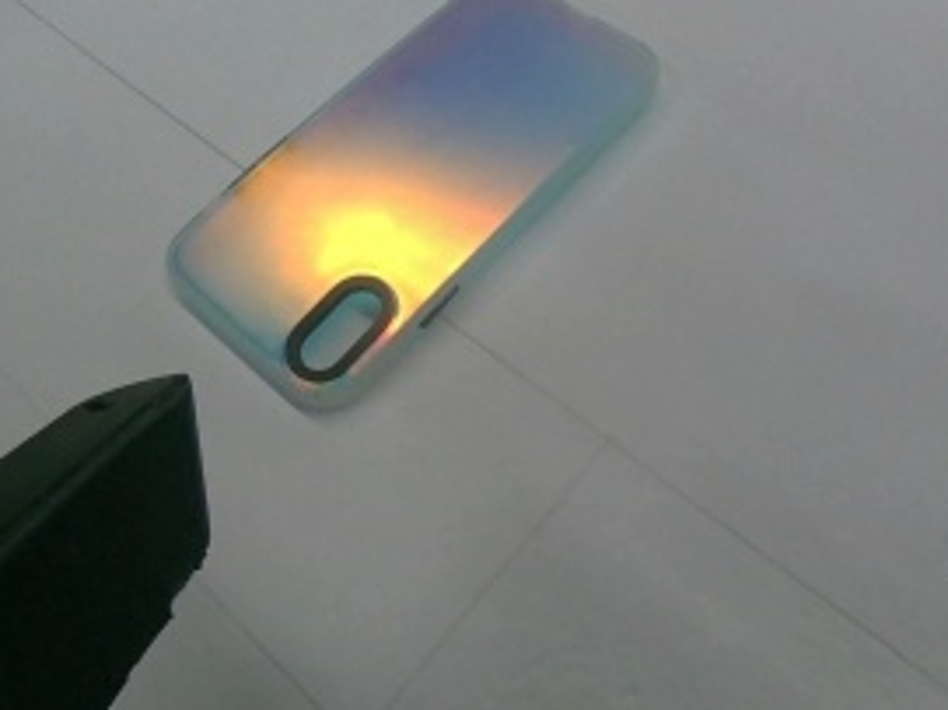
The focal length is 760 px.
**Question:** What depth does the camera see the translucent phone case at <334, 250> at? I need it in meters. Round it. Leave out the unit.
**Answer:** 0.22

